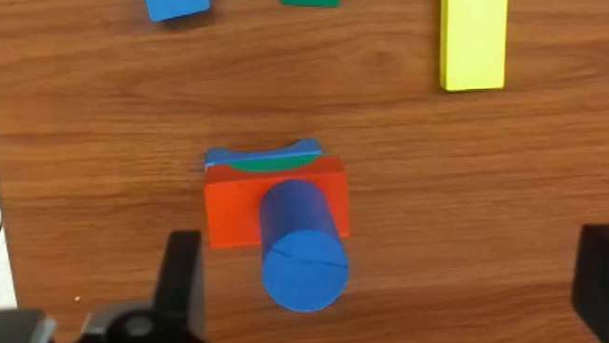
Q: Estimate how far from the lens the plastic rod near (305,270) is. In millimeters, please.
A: Approximately 223 millimeters
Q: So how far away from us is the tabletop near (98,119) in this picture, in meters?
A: Approximately 0.358 meters
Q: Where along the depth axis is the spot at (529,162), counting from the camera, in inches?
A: Approximately 14.8 inches
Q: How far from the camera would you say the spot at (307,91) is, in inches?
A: Approximately 14.2 inches
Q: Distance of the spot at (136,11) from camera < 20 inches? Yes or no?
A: Yes
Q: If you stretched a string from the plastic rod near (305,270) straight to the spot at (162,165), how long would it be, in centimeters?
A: Approximately 16.7 centimeters
